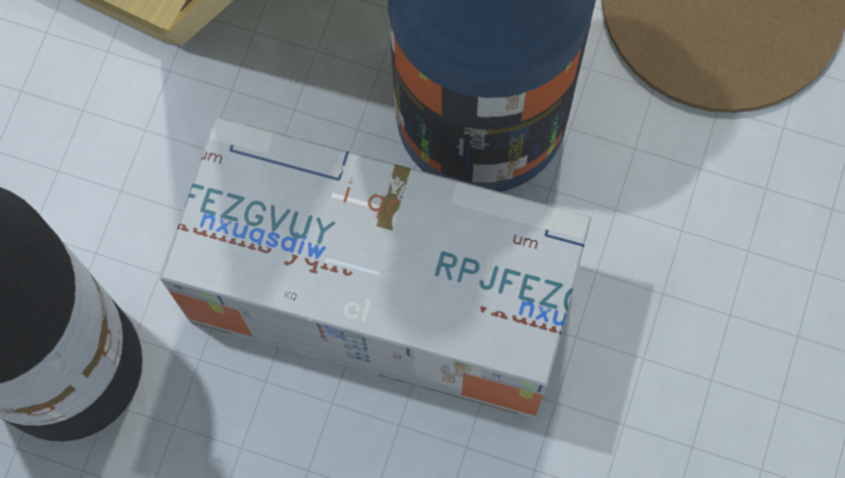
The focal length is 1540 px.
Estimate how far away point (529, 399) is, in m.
0.555
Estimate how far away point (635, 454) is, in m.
0.586
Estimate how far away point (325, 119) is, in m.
0.624
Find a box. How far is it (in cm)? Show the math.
Location: (376, 266)
Edge pixels: (183, 214), (564, 318)
Span in the image = √((564 − 183)² + (318 − 214)²) = 395 px
Real span ≈ 13.8 cm
Distance from the camera = focal length × real span ÷ span in the image = 1540 × 13.8 ÷ 395 = 53.8 cm
